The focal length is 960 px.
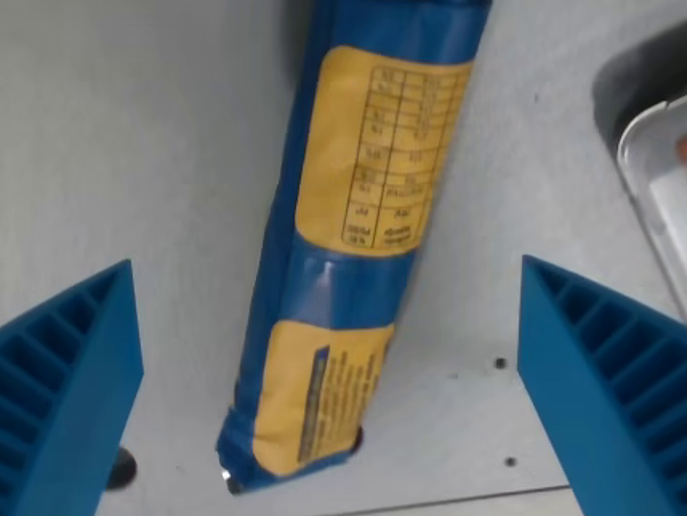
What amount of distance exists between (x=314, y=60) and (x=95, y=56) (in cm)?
5.8

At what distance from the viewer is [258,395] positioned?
255 millimetres

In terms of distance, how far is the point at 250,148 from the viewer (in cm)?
25.3

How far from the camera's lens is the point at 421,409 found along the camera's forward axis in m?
0.291

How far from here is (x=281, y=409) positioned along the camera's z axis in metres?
0.255

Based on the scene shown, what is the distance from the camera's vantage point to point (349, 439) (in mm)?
272

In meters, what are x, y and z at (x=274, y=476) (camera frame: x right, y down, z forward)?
(-0.019, 0.060, 0.264)

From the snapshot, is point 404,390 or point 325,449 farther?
point 404,390

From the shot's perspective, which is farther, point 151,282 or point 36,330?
point 151,282

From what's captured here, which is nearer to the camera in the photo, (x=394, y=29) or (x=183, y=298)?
(x=394, y=29)

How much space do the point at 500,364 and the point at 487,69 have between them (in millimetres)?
89

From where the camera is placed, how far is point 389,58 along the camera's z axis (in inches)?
8.45

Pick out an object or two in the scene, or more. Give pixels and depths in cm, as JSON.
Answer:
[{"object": "blue bag", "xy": [359, 205], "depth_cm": 22.9}]

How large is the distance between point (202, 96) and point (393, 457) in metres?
0.126

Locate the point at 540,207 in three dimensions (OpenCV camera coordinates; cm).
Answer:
(5.3, -1.4, 26.3)

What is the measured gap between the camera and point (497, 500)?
1.007 ft

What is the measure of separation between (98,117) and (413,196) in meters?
0.084

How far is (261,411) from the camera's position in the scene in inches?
10.11
